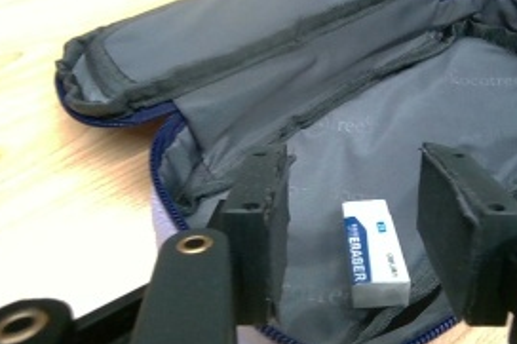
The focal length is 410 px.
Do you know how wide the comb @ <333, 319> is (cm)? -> Not visible
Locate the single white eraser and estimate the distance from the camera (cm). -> <377, 249>, 14.6 centimeters
